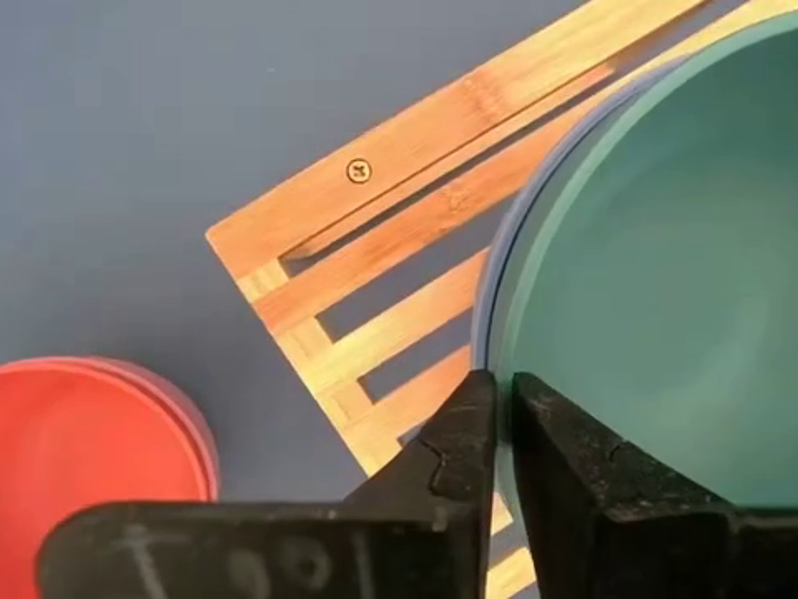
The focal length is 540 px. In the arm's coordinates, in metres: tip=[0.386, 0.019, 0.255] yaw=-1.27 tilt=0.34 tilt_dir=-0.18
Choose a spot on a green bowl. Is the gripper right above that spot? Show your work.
Green bowl: at (733, 290)
Where the gripper would land: (437, 337)
Offset right in the picture ~ 0.081 m
Offset up in the picture ~ 0.019 m
Picture right, in the arm's axes = (cos(yaw), sin(yaw)) = (cos(-1.27), sin(-1.27)) = (0.296, -0.955)
Picture up, in the arm's axes = (-sin(yaw), cos(yaw)) = (0.955, 0.296)
Move = offset right * picture right + offset up * picture up = 0.081 * (0.296, -0.955) + 0.019 * (0.955, 0.296) = (0.042, -0.072) m
Goal = tip + move = (0.386, 0.019) + (0.042, -0.072) = (0.428, -0.053) m
Distance to move = sqrt(0.042**2 + (-0.072)**2) = 0.083 m
Lined up (within 0.02 m)? 0.083 >= 0.02, so no
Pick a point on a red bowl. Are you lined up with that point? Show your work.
Red bowl: at (50, 440)
Where the gripper would land: (437, 337)
Offset right in the picture ~ -0.208 m
Offset up in the picture ~ -0.076 m
Picture right, in the arm's axes = (cos(yaw), sin(yaw)) = (cos(-1.27), sin(-1.27)) = (0.296, -0.955)
Picture up, in the arm's axes = (-sin(yaw), cos(yaw)) = (0.955, 0.296)
Move = offset right * picture right + offset up * picture up = -0.208 * (0.296, -0.955) + (-0.076) * (0.955, 0.296) = (-0.134, 0.176) m
Goal = tip + move = (0.386, 0.019) + (-0.134, 0.176) = (0.252, 0.195) m
Distance to move = sqrt((-0.134)**2 + 0.176**2) = 0.221 m
Lined up (within 0.02 m)? 0.221 >= 0.02, so no
